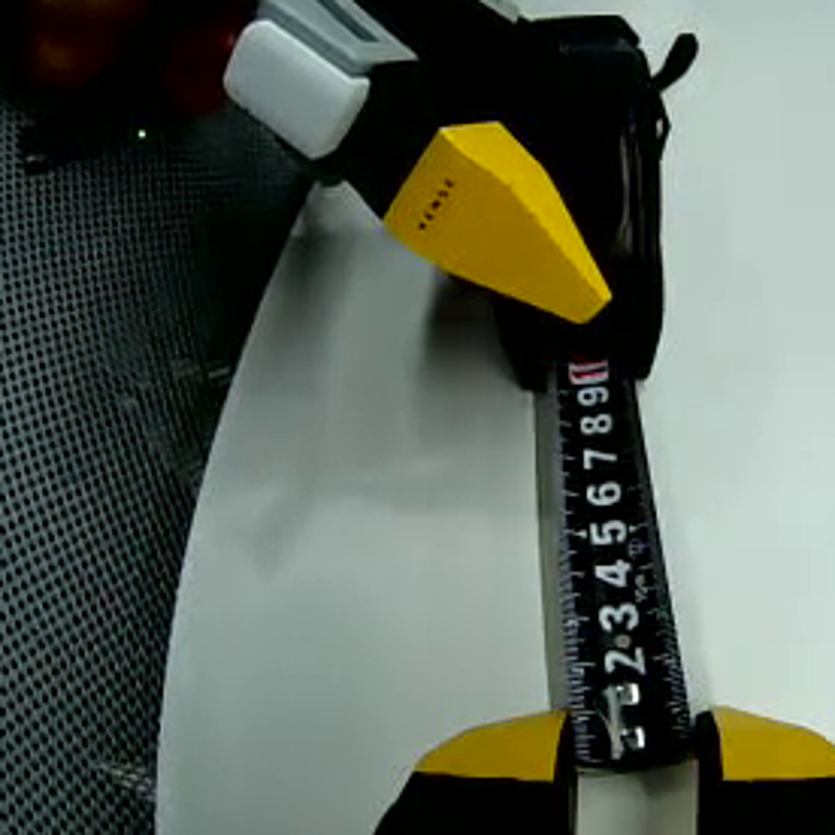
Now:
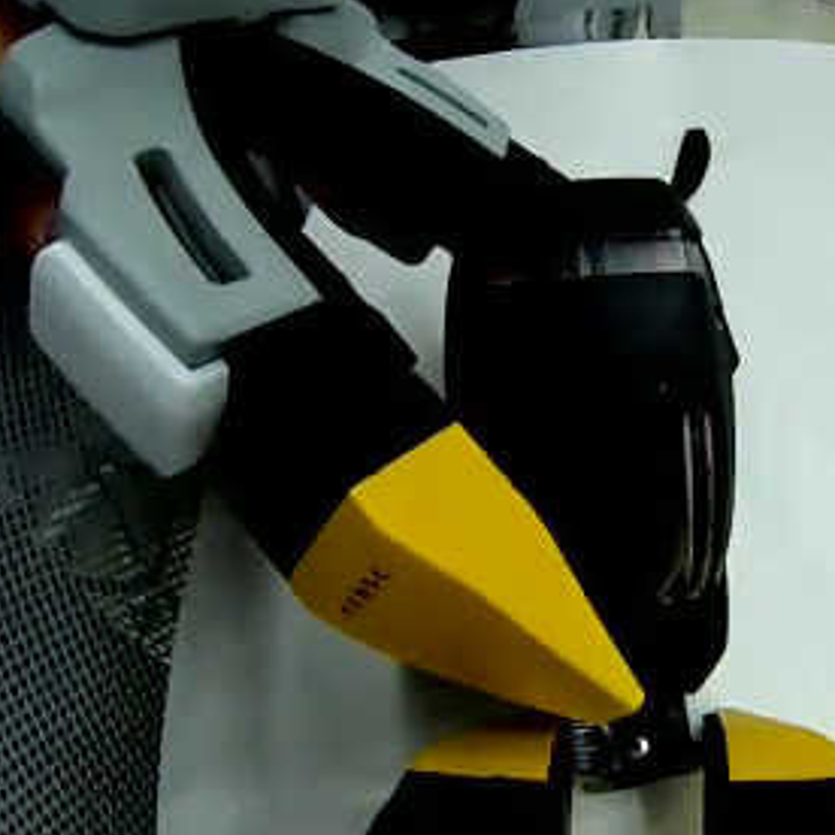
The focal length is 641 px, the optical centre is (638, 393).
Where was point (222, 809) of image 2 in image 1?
[253, 499]
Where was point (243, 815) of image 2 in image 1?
[270, 501]
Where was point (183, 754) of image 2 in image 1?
[227, 464]
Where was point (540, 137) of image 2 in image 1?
hidden
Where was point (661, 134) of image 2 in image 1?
[658, 39]
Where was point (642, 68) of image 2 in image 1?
out of view
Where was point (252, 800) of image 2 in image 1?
[280, 488]
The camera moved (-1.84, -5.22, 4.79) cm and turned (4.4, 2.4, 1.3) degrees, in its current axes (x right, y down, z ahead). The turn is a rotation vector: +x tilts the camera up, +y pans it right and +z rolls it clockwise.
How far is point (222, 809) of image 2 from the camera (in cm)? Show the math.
Same point in image 1: (253, 499)
Lens distortion: too large to triangulate
Estimated depth ≈ 10.2 cm
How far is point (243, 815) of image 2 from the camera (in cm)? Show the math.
Same point in image 1: (270, 501)
Lens distortion: too large to triangulate
Estimated depth ≈ 10.2 cm
